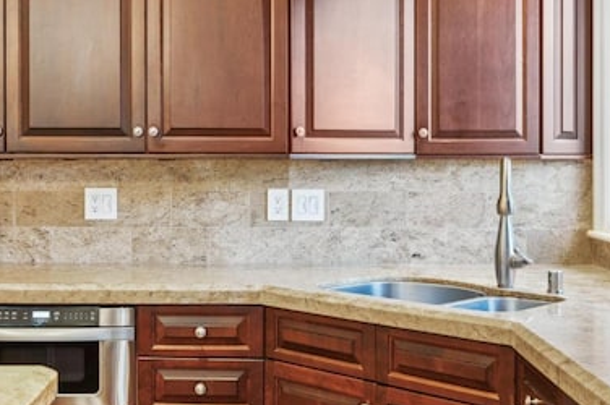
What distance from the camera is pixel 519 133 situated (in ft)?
9.52

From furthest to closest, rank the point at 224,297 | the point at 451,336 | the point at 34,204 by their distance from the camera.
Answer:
the point at 34,204 → the point at 224,297 → the point at 451,336

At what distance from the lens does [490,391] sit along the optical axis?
2115 millimetres

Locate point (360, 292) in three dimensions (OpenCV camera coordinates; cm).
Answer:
(18, 29, 282)

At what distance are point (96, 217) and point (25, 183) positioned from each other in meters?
0.30

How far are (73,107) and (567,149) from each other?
1.68 m

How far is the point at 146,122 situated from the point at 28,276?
64 cm

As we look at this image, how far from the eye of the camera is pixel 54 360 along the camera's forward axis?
8.54 ft

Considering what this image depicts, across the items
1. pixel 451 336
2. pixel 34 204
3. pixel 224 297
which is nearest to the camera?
pixel 451 336

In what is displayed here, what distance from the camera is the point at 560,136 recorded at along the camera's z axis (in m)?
2.95

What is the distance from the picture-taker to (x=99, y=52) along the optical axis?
2798 millimetres

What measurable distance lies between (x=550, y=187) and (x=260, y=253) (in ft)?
3.62

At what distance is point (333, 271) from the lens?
9.68ft

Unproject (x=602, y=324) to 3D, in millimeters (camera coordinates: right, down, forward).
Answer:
(686, 281, 2008)

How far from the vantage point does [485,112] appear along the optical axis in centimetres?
290

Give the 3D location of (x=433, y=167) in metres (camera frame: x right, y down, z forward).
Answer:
(0.48, -0.13, 3.18)

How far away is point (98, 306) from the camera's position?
8.47 feet

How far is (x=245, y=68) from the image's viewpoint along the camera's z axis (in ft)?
9.19

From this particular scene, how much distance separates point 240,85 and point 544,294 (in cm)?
115

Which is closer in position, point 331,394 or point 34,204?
point 331,394

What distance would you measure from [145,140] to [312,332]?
87 centimetres

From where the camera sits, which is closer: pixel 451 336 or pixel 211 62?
pixel 451 336
